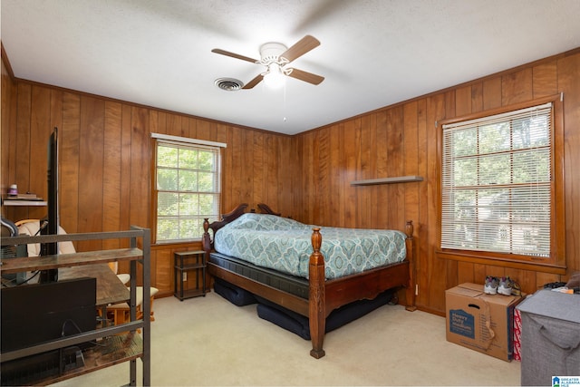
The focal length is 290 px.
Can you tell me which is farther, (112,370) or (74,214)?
(74,214)

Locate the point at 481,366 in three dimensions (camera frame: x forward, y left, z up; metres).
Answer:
(2.29, -1.51, -1.37)

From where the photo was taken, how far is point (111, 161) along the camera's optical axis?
142 inches

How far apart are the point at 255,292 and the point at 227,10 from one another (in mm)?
2571

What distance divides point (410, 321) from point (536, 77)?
8.87 feet

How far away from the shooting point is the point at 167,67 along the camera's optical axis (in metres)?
2.79

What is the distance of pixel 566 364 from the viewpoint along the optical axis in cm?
145

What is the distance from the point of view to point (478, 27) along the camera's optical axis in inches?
85.3

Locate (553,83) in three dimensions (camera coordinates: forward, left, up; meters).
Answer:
(2.61, -2.37, 0.99)

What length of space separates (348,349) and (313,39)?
249 cm

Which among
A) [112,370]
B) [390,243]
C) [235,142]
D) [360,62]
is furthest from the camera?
[235,142]

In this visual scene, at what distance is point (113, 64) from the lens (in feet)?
8.96

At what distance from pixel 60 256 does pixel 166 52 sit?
1.92m

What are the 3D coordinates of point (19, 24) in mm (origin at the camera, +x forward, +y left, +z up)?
(2123, 1984, 1243)

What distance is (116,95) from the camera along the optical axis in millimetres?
3512

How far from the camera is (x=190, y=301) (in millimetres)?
3779

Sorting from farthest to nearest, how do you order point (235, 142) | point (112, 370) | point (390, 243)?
point (235, 142), point (390, 243), point (112, 370)

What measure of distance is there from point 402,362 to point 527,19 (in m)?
2.73

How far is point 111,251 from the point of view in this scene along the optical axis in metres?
1.45

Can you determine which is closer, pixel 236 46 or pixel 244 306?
pixel 236 46

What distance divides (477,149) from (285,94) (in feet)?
7.28

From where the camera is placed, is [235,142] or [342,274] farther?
[235,142]

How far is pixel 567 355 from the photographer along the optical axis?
4.74 feet
